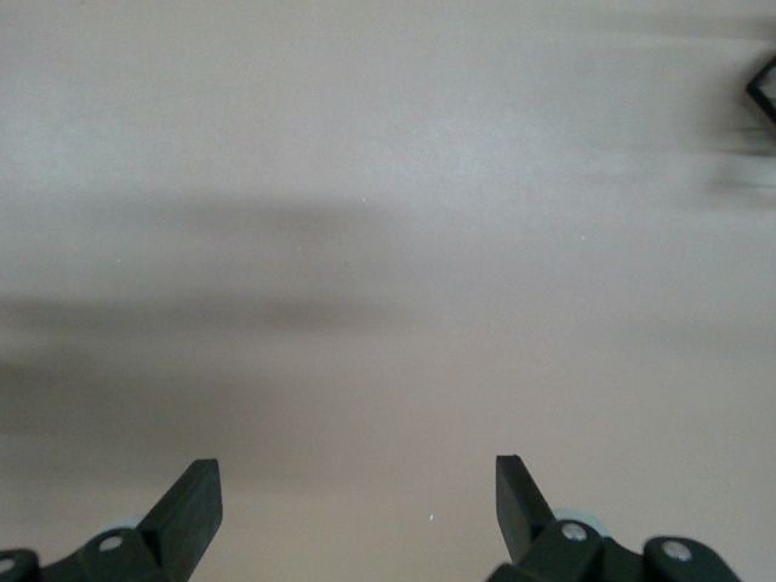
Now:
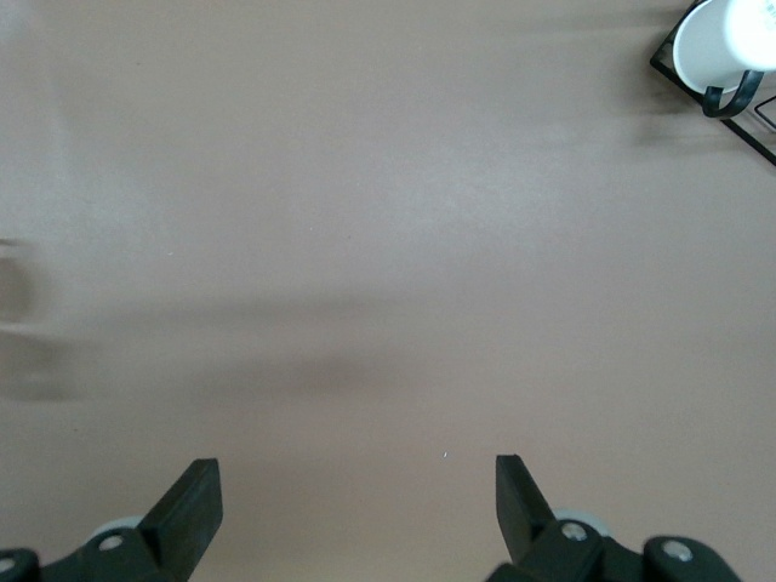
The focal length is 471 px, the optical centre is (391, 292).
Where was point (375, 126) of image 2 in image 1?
[393, 127]
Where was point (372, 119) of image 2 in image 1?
[391, 117]
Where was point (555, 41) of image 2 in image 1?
[635, 46]
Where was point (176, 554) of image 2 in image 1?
on the gripper
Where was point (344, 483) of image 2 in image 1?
[313, 533]
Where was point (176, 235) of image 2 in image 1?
[128, 235]
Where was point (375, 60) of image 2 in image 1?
[403, 39]
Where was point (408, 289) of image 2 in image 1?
[410, 329]
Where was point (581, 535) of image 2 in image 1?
on the gripper
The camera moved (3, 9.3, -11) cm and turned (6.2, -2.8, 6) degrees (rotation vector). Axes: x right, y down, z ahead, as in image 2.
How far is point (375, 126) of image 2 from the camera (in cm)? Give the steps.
Match in image 1: (393, 127)
Lens distortion: small
Without the rotation = (393, 127) rotated by (-6.2, 2.8, -6) degrees = (401, 182)
Parallax in y = 182 - 126 = 56 px
Pixels from centre = 182 - 292 = -110 px
Depth = (focal length * move down - pixels from centre * move ahead) / parallax = (471 * 9.3 - (-110) * (-11)) / 56 = (4380.3 - 1210) / 56 = 3170.3 / 56 = 56.6 cm
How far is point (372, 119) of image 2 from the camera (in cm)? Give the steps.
Match in image 1: (391, 117)
Lens distortion: small
Without the rotation = (391, 117) rotated by (-6.2, 2.8, -6) degrees = (399, 173)
Parallax in y = 173 - 119 = 54 px
Pixels from centre = 173 - 292 = -119 px
Depth = (focal length * move down - pixels from centre * move ahead) / parallax = (471 * 9.3 - (-119) * (-11)) / 54 = (4380.3 - 1309) / 54 = 3071.3 / 54 = 56.9 cm
